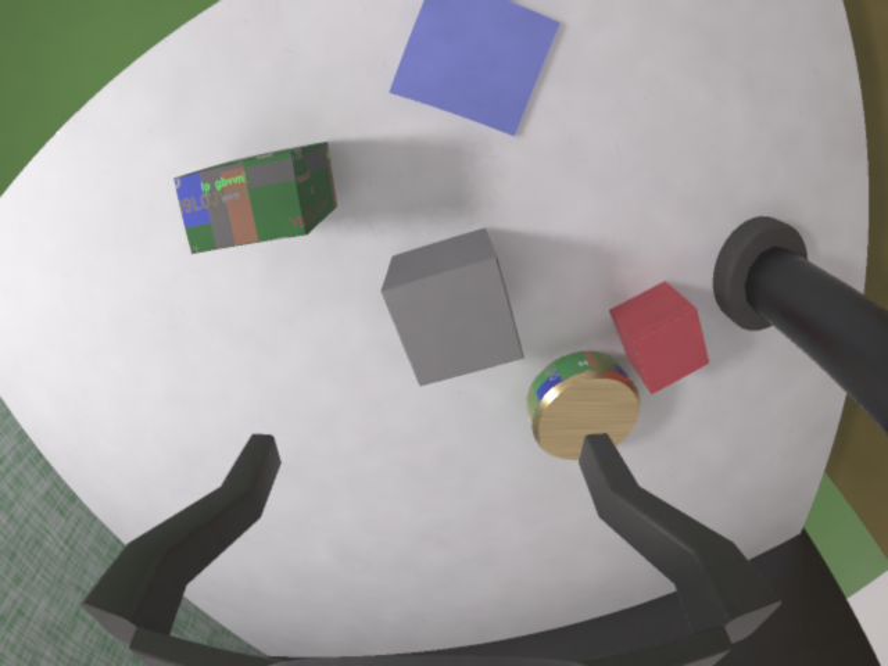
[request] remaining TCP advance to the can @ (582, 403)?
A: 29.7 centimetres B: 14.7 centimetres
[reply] B
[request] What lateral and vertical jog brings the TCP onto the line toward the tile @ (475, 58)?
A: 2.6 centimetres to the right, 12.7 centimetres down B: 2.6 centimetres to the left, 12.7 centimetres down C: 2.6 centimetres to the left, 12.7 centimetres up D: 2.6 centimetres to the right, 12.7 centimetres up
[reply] D
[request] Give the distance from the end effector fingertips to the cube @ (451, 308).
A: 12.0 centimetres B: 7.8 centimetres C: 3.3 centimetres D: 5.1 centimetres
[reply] A
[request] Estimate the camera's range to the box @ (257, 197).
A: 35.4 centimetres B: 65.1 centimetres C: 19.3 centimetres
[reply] C
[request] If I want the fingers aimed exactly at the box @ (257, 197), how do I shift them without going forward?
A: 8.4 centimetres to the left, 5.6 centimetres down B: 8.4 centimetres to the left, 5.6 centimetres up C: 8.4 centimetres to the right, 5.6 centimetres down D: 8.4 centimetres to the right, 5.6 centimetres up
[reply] B
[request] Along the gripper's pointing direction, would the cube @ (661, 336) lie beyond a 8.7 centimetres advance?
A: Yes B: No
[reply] A
